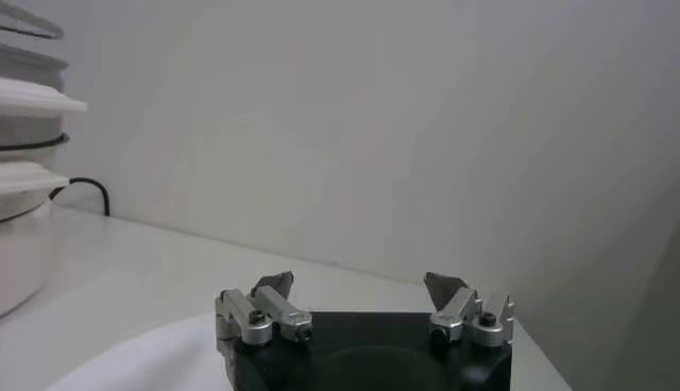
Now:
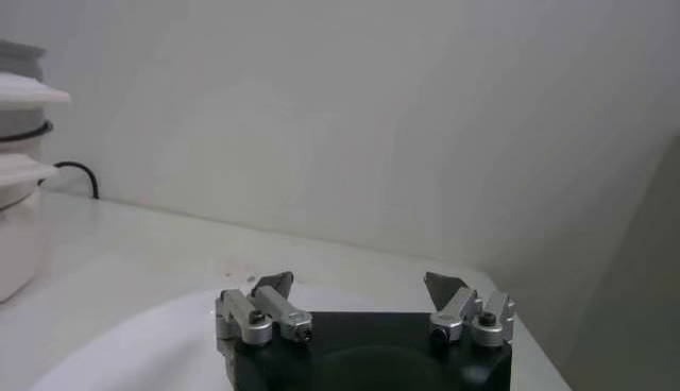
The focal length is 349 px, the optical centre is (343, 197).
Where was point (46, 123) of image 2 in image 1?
[62, 135]
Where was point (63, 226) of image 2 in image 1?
[71, 242]
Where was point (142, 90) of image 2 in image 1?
[160, 109]
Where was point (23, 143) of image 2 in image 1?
[38, 152]
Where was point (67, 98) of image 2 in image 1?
[84, 107]
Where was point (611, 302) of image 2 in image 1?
[643, 338]
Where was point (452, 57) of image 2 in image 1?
[469, 79]
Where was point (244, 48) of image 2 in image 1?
[262, 68]
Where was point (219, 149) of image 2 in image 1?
[232, 167]
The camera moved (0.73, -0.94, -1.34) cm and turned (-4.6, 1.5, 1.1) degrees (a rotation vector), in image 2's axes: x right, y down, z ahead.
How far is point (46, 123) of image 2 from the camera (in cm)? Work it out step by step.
In image 1: (62, 135)
Lens distortion: small
With the camera's turn undone = (62, 135) rotated by (4.6, -1.5, -1.1) degrees = (40, 110)
Disparity in y = 110 - 123 = -13 px
Pixels from centre = 110 - 197 = -87 px
Depth = (focal length * move down - pixels from centre * move ahead) / disparity = (349 * (-0.94) - (-87) * (-1.34)) / (-13) = (-328.06 - 116.58) / (-13) = -444.64 / (-13) = 34.2 cm
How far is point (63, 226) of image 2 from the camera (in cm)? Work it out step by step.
In image 1: (71, 242)
Lens distortion: small
With the camera's turn undone = (71, 242) rotated by (4.6, -1.5, -1.1) degrees = (59, 220)
Disparity in y = 220 - 226 = -6 px, too small to triangulate
Estimated depth ≈ 46.2 cm
